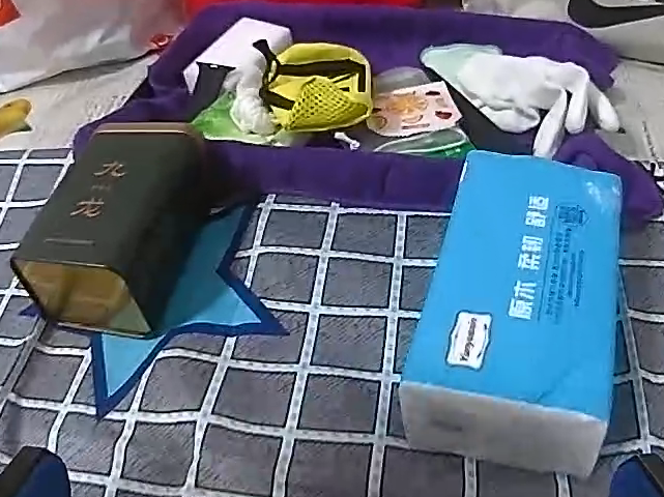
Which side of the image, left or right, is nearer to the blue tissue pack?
right
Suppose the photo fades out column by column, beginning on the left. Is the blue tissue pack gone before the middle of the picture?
no
